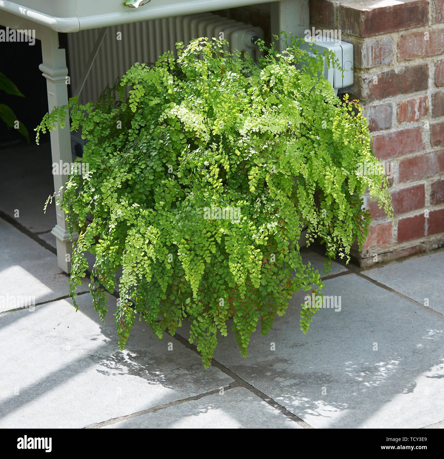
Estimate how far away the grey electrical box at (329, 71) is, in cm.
356.6
